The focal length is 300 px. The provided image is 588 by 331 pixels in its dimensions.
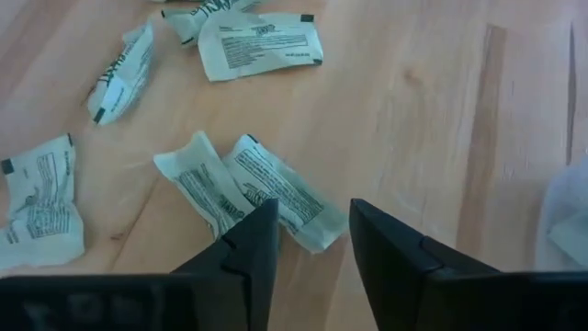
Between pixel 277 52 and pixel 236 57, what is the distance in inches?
0.81

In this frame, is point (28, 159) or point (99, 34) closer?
point (28, 159)

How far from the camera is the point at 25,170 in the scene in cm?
13.1

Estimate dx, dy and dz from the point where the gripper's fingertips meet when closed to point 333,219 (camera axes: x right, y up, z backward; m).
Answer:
(0.006, -0.003, -0.009)

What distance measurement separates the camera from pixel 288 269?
4.75 inches

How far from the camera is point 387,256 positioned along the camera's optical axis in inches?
3.11

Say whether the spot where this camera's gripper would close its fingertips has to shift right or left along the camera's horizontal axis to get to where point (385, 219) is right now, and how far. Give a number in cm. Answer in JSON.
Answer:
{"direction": "right", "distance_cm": 1.7}

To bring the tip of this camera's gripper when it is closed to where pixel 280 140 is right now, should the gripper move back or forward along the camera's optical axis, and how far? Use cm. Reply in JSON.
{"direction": "forward", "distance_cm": 3.0}

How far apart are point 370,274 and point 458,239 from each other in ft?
0.191

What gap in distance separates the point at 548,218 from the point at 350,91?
10.0cm

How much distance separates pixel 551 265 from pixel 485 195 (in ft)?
0.116

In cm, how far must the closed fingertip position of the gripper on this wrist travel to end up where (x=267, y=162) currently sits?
3.4

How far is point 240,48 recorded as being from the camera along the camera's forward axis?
0.147m

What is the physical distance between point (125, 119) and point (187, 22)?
57 millimetres

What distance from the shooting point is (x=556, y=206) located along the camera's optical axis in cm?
12.1

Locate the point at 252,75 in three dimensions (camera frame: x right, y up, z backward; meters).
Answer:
(-0.020, 0.044, -0.151)

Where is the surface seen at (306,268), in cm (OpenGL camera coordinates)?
(0.5, -4.2, -12.1)

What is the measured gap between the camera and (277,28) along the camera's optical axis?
151 mm

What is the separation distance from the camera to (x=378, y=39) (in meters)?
0.159

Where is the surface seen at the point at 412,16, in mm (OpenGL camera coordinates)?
(66, 81, -164)

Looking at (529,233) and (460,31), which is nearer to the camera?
(529,233)

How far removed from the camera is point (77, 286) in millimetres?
33

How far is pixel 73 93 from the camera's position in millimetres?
148

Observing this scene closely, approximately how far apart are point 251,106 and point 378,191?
0.071 metres
